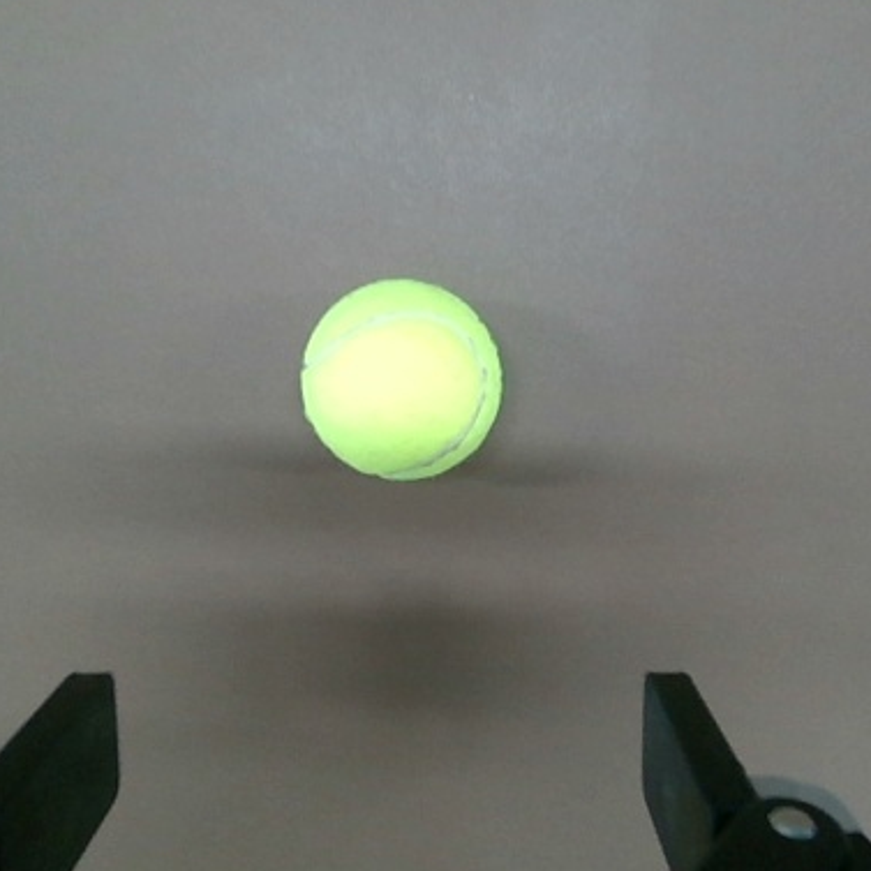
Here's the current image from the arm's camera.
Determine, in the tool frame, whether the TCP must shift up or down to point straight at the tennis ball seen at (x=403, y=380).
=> up
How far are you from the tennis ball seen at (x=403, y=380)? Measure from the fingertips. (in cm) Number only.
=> 12.7
